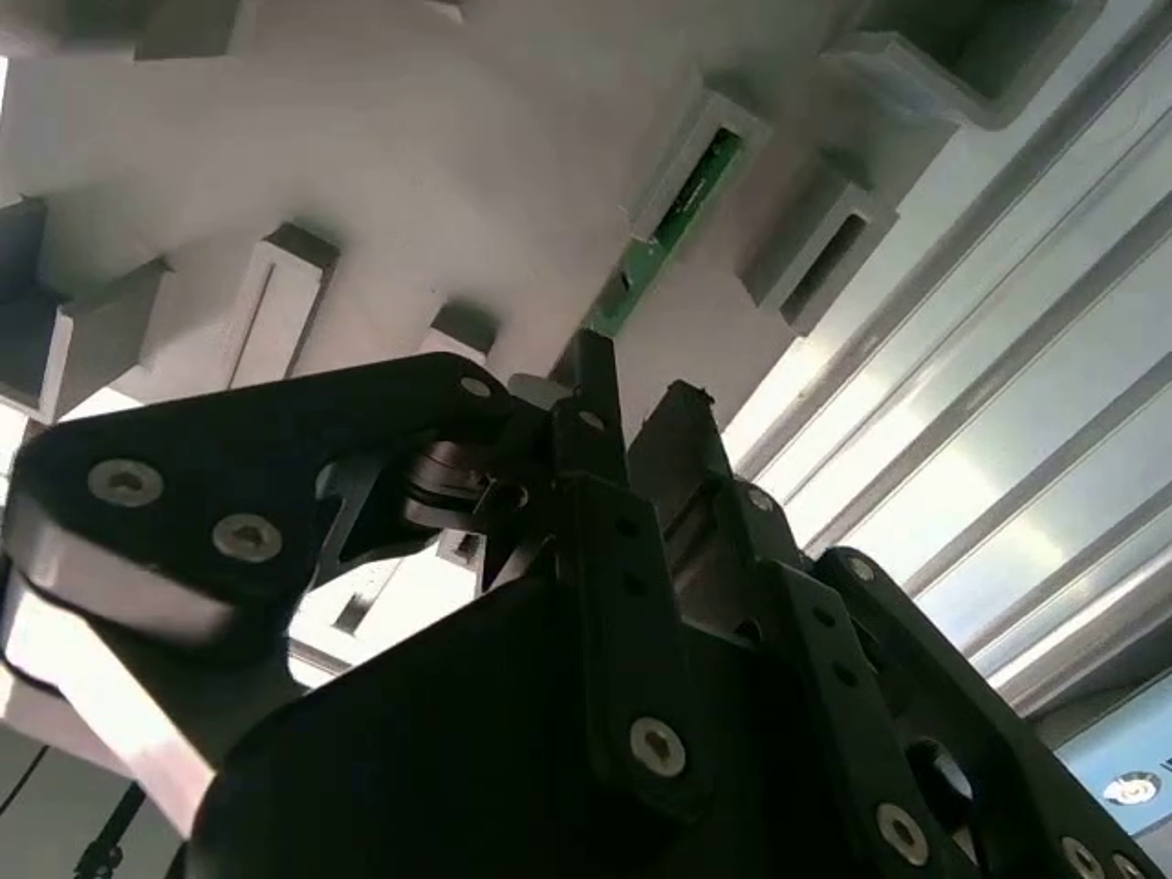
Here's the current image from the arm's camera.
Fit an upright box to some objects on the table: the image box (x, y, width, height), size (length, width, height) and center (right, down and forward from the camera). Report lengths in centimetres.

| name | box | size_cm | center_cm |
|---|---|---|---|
| gray slotted block | [626, 79, 145, 163] | [3.6, 1.6, 2.6] | [2.4, -6.4, 17.1] |
| gray slotted block | [742, 157, 155, 178] | [3.5, 1.7, 2.6] | [5.5, -4.9, 17.9] |

